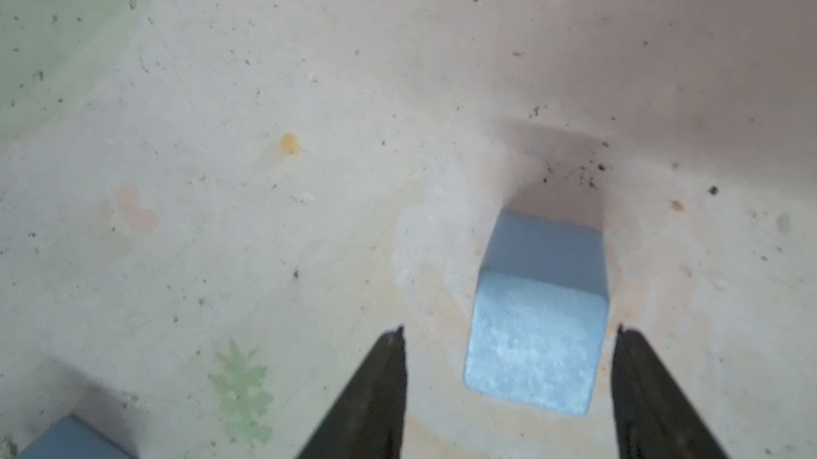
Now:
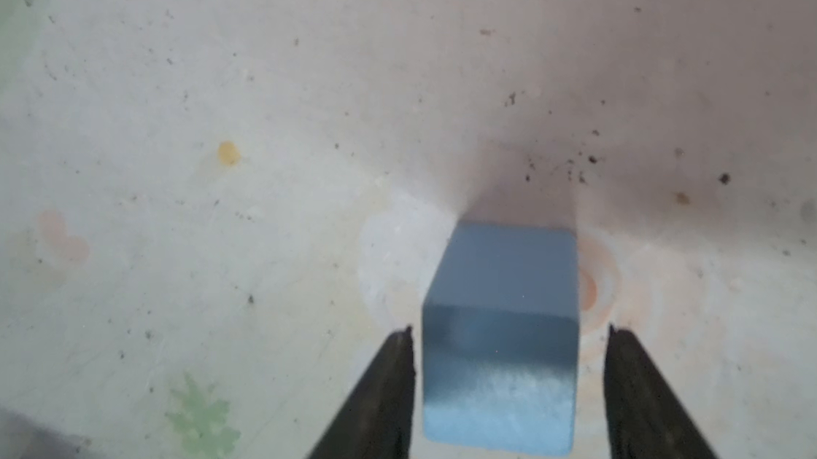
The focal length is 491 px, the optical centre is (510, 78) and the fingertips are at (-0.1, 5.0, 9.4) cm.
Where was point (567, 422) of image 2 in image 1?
[587, 387]
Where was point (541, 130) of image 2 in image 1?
[559, 139]
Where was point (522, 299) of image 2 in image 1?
[555, 276]
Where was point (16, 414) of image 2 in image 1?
[73, 368]
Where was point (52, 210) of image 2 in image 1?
[129, 185]
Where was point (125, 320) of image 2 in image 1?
[182, 287]
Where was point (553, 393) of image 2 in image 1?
[579, 359]
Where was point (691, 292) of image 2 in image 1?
[682, 289]
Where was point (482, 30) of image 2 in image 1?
[514, 52]
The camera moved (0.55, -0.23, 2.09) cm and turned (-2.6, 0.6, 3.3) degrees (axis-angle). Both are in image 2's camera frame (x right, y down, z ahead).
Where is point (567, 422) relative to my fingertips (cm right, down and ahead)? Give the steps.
Match in image 1: (587, 387)
Lens distortion: small
With the camera's turn undone = (587, 387) rotated by (2.6, -0.6, -3.3) degrees = (596, 352)
Shift in y = 352 − 422 = -70 px
Pixels from centre = 352 − 78 = 274 px
Depth = (focal length × move down − pixels from centre × move ahead) ÷ shift = (491 × (-0.23) − 274 × 2.09) ÷ (-70) = (-112.93 − 572.66) ÷ (-70) = -685.59 ÷ (-70) = 9.8 cm
Right of the camera ≈ 1.1 cm
Down from the camera ≈ 6.4 cm
From the fingertips = (right, down, depth) − fingertips = (1.1, 6.4, 9.8) − (-0.1, 5.0, 9.4) = (1.2, 1.4, 0.4) cm
Between the fingers? maybe
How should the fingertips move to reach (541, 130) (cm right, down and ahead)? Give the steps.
Match in image 1: (559, 139)
Lens distortion: small
With the camera's turn undone = (559, 139) rotated by (2.6, -0.6, -3.3) degrees = (556, 114)
Shift in y = 114 − 130 = -16 px
Pixels from centre = 114 − 78 = 36 px
Depth = (focal length × move down − pixels from centre × move ahead) ÷ shift = (491 × (-0.23) − 36 × 2.09) ÷ (-16) = (-112.93 − 75.24) ÷ (-16) = -188.17 ÷ (-16) = 11.8 cm
Right of the camera = (x − centre x) × depth ÷ focal length = (541 − 510) × 11.8 ÷ 491 = 0.7 cm
Down from the camera = (y − centre y) × depth ÷ focal length = (130 − 78) × 11.8 ÷ 491 = 1.2 cm
From the fingertips = (right, down, depth) − fingertips = (0.7, 1.2, 11.8) − (-0.1, 5.0, 9.4) = (0.8, -3.8, 2.4) cm
Between the fingers? no
